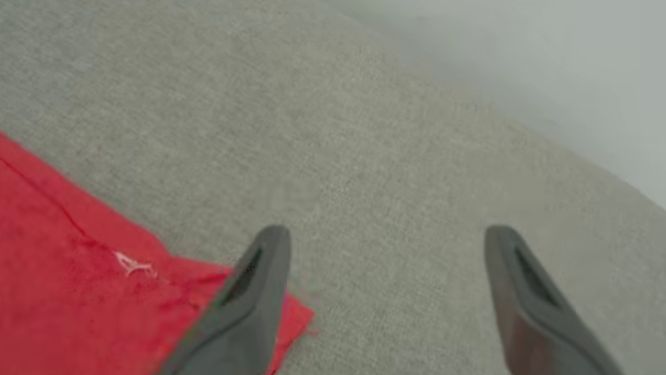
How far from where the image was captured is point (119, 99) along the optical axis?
26.4 centimetres

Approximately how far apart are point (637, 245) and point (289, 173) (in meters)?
0.258

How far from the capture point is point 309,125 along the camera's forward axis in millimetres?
291

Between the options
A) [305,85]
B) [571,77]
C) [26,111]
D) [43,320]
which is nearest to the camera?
[43,320]

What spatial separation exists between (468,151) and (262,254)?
0.252 m

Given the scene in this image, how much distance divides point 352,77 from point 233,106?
0.285 feet

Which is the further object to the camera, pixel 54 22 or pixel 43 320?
pixel 54 22

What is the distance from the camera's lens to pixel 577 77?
486 mm

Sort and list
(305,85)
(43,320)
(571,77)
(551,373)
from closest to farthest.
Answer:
1. (551,373)
2. (43,320)
3. (305,85)
4. (571,77)

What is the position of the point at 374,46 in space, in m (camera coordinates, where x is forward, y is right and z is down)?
(0.360, 0.031, -0.103)

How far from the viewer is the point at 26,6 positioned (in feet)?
0.921

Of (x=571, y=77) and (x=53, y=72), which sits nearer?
(x=53, y=72)

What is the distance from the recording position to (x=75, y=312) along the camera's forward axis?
0.205m

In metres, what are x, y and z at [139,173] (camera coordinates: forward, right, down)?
(0.245, -0.093, -0.007)

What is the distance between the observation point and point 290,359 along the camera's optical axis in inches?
8.64

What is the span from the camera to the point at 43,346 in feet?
0.646

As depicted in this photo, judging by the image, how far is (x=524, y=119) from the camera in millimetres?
553

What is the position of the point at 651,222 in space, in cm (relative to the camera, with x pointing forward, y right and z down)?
(35.8, 24.9, 2.6)

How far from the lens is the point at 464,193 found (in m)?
0.300

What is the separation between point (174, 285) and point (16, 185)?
0.082 m

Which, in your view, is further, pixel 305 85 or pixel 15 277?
pixel 305 85

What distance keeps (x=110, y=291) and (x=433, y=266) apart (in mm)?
158

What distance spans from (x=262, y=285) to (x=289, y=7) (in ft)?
0.993
